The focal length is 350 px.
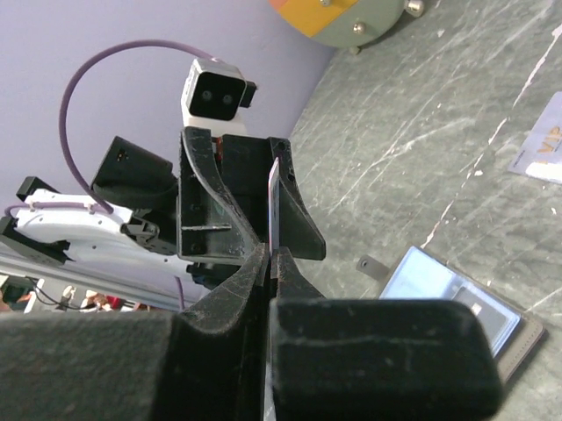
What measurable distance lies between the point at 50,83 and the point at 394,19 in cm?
62.8

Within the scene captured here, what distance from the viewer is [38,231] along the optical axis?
0.45m

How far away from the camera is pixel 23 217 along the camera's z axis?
1.457 feet

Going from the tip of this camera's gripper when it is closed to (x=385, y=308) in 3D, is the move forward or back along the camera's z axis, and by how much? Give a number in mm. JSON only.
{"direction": "back", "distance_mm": 116}

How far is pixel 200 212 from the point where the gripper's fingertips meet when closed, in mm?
125

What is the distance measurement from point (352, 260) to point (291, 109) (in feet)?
1.54

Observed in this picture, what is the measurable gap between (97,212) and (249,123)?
1.452ft

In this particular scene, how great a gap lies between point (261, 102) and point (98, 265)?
1.694 feet

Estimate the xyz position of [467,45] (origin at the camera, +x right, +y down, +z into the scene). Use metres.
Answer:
(0.234, -0.212, 0.445)

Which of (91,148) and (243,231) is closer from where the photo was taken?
(243,231)

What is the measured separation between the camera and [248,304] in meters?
0.08

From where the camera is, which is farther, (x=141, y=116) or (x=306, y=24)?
(x=141, y=116)

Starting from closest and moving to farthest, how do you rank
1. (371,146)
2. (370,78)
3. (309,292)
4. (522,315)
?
(309,292) → (522,315) → (371,146) → (370,78)

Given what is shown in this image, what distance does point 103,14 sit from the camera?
2.073 ft

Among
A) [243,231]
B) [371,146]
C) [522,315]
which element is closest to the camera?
[243,231]

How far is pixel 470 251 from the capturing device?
33.6 centimetres

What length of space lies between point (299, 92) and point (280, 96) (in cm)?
4.8

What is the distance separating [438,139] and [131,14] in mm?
602

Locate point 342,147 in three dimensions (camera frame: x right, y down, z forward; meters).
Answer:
(0.095, -0.106, 0.606)

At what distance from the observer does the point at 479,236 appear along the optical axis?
1.097 feet

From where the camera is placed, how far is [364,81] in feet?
2.06

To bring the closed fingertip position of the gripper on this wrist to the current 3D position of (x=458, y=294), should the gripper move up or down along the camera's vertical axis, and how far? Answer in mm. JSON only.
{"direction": "down", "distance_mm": 63}

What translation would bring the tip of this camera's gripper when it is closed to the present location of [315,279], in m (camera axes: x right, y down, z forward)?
(0.046, 0.091, 0.375)

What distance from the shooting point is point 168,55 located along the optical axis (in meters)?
0.69

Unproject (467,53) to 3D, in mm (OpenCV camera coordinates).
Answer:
(232, -200, 440)

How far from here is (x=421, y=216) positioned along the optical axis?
0.40 m

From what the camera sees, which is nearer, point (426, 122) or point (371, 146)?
point (426, 122)
